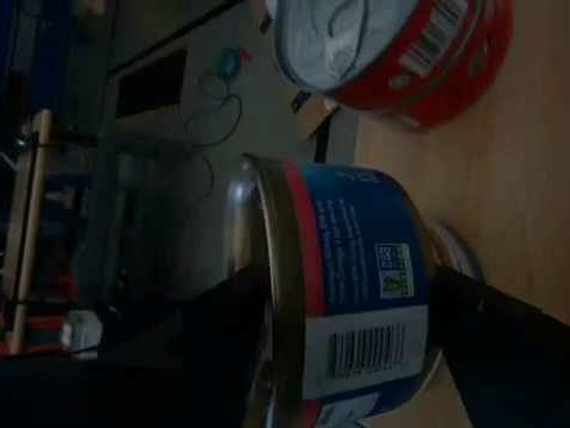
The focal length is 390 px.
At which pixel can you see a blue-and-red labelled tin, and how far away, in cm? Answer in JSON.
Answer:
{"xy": [352, 255], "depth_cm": 8.5}

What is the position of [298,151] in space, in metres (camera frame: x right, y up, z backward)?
(0.064, 0.279, -1.734)

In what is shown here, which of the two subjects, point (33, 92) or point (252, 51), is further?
point (33, 92)

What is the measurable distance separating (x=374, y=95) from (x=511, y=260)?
87mm

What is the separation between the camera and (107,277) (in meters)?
2.68

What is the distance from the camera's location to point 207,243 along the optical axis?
2.25 metres

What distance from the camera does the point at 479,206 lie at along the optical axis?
0.16 m

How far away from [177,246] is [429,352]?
2541 millimetres

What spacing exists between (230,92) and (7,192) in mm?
1817

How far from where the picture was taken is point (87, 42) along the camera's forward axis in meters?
3.91

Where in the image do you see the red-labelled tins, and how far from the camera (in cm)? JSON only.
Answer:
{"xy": [393, 54], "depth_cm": 13.3}

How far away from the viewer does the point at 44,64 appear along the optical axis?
3686 millimetres

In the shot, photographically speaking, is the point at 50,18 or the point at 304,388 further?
the point at 50,18

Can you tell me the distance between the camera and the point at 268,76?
6.508 ft

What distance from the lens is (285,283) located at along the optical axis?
80mm

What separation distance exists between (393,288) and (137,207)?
3110 millimetres

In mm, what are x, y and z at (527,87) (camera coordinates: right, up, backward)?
(100, 52, -149)

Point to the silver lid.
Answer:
(254, 226)

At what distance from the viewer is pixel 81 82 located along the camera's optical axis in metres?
3.83

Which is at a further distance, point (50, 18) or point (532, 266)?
point (50, 18)
